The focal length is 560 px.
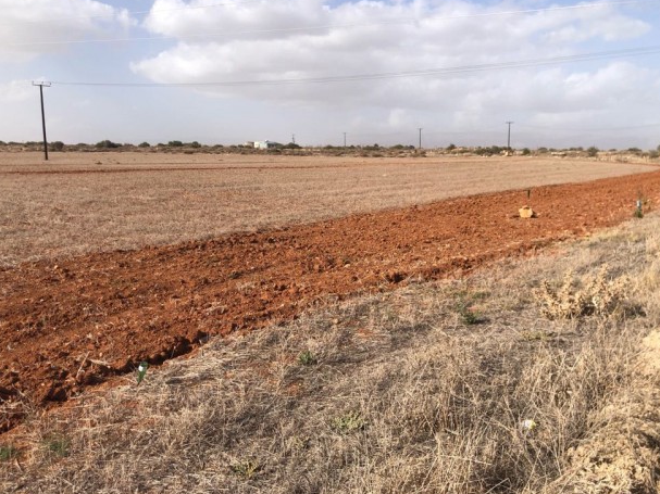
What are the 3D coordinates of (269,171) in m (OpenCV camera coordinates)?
(-5.12, -6.40, 47.30)

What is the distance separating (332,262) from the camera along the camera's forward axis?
37.2ft

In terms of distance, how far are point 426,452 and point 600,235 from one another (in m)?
12.4

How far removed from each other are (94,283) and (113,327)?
2.61 meters

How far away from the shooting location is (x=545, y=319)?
23.0ft

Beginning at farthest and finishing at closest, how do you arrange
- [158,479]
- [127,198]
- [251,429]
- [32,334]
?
[127,198], [32,334], [251,429], [158,479]

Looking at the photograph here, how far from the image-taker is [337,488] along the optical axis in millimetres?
3611

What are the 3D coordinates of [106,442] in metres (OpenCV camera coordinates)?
(-1.65, 1.45, 4.16)

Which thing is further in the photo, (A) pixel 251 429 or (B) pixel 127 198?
(B) pixel 127 198

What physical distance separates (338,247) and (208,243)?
3115 millimetres

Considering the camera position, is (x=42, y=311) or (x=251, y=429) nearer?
(x=251, y=429)

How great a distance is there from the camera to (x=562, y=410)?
14.6 ft

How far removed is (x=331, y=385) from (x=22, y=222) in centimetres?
1425

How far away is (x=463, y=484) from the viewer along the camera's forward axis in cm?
346

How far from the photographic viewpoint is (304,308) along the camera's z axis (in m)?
7.56

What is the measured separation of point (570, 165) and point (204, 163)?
43.9 meters

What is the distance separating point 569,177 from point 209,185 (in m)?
29.8

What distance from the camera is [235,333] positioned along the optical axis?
259 inches

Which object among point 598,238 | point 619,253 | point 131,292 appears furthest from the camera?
point 598,238

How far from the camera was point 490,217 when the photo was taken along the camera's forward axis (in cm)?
1932

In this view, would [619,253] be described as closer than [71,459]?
No

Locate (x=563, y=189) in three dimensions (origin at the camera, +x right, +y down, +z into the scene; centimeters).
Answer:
(1360, -335, 3277)

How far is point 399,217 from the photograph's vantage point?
1867cm
